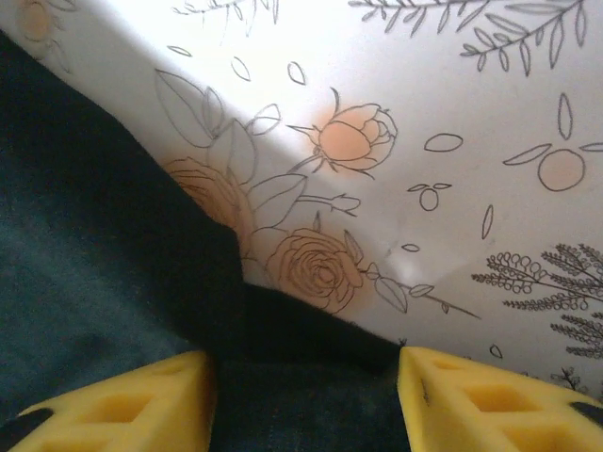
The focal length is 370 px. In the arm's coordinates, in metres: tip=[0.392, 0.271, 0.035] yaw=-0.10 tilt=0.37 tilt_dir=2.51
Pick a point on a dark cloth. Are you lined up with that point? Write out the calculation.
Dark cloth: at (122, 278)
Spot straight below the gripper: (325, 332)
Offset right in the picture ≈ -0.047 m
Offset up in the picture ≈ 0.022 m
Picture right, in the arm's axes = (cos(yaw), sin(yaw)) = (cos(-0.10), sin(-0.10)) = (0.995, -0.100)
Picture up, in the arm's axes = (-sin(yaw), cos(yaw)) = (0.100, 0.995)
Move = offset right × picture right + offset up × picture up = -0.047 × (0.995, -0.100) + 0.022 × (0.100, 0.995) = (-0.045, 0.027) m
Target = tip + move = (0.392, 0.271) + (-0.045, 0.027) = (0.347, 0.298) m
Length of the move = √((-0.045)² + 0.027²) = 0.052 m
Lined up (within 0.02 m)? 0.052 ≥ 0.02, so no
